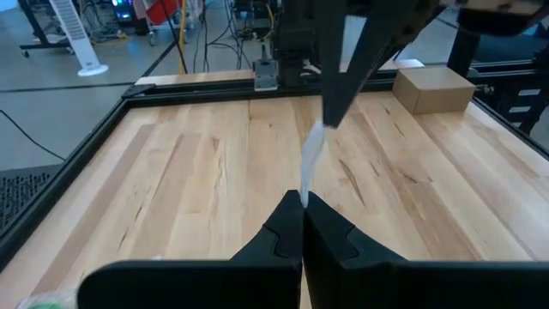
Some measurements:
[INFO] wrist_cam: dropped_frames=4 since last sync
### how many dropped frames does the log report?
4 frames

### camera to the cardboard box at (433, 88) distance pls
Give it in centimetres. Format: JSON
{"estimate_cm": 50.3}

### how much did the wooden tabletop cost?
Can't tell from the photo.

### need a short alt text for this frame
Robot gripper above a wooden tabletop

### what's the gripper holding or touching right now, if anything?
Its fingertips are at the lower end of a thin white strip.

